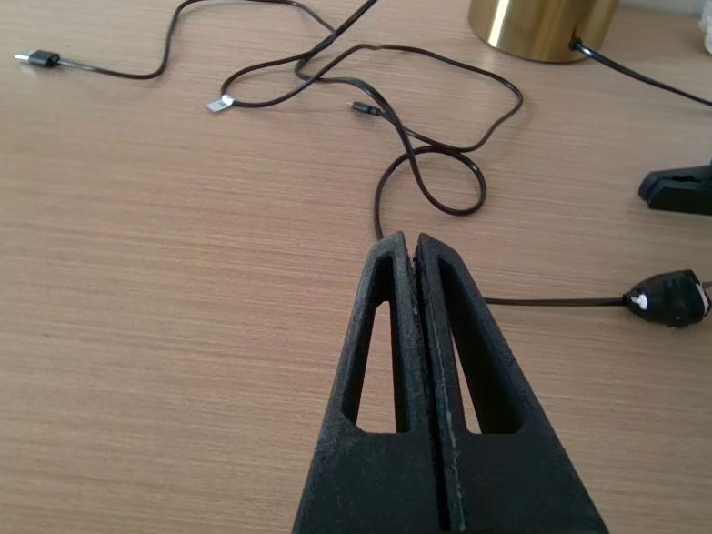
Looking at this photo, what's the depth of pixel column 148, row 401? (in inches)
The camera sees pixel column 148, row 401 at a depth of 10.9 in.

Taking 30 in as the threshold, is pixel column 165, row 102 beyond it from the camera?
No.

How far is pixel column 45, row 89 away from pixel column 165, row 102? (in inches)
distance from pixel column 45, row 89 to pixel column 165, row 102 is roughly 3.3 in

Is pixel column 45, row 89 set back farther from the camera than pixel column 647, row 277?
Yes.

Quick one: depth of pixel column 506, row 97? (in inches)
The scene depth at pixel column 506, row 97 is 17.6 in.

How far is pixel column 17, row 419 from me, looking through this camera? (in inches)
Pixel column 17, row 419 lies at roughly 10.5 in from the camera.

Guess how far pixel column 675, row 512 is from the lens. (in inches)
Relative to the camera, pixel column 675, row 512 sits at a depth of 10.3 in.

